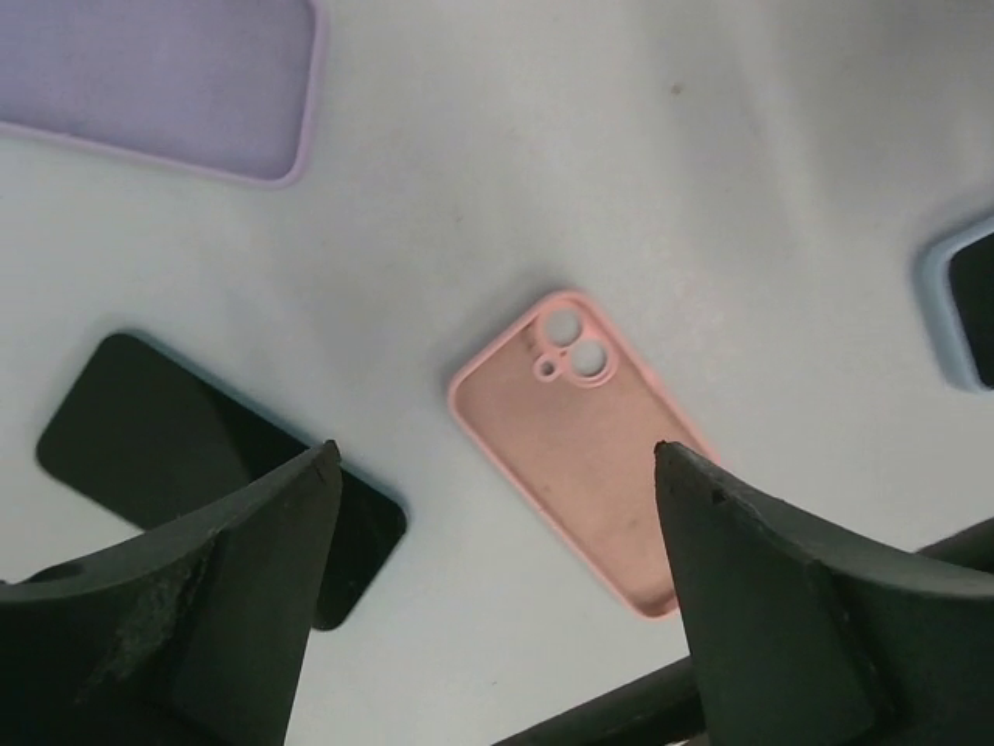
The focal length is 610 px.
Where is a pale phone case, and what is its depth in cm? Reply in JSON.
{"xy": [570, 418], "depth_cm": 26.6}
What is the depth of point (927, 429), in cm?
28.8
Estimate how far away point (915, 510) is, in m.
0.296
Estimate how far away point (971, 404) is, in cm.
28.9
